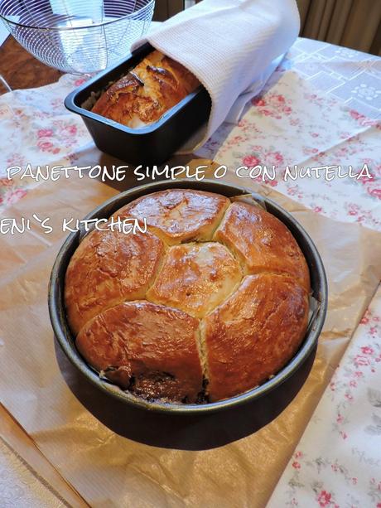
Can the hand, opened 320 mm, get around the golden brown crust at (187, 297)? Answer yes or no. -> Yes.
What's the camera depth reading for the golden brown crust at (187, 297)? Roughly is fine. -> 517 mm.
